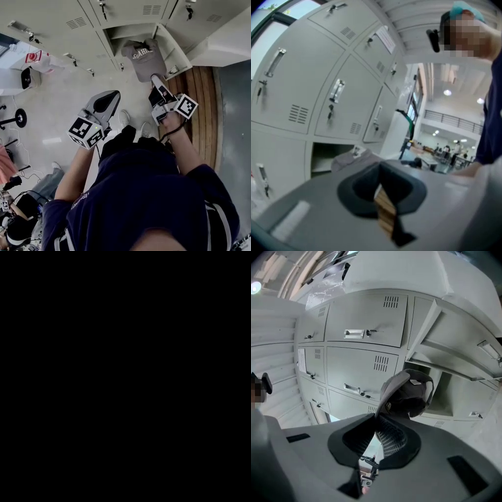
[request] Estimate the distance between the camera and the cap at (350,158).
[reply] Around 0.25 meters.
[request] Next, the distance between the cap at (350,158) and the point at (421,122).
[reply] Around 6.10 meters.
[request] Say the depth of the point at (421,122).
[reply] Around 5.19 meters.
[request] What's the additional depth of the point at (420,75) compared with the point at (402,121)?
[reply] Around 2.63 meters.
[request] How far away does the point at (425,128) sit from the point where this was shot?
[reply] Around 5.20 meters.
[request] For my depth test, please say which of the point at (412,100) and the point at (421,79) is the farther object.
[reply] The point at (421,79).
